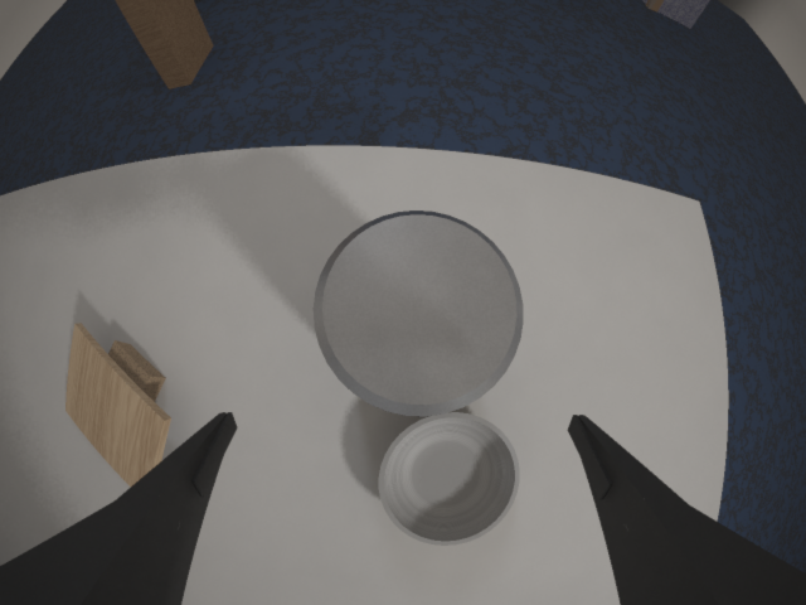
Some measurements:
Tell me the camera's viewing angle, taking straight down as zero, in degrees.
14
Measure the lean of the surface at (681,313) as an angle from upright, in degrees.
90
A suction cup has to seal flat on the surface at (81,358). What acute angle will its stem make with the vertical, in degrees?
19
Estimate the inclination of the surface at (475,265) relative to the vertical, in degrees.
90
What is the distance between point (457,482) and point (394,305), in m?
0.14
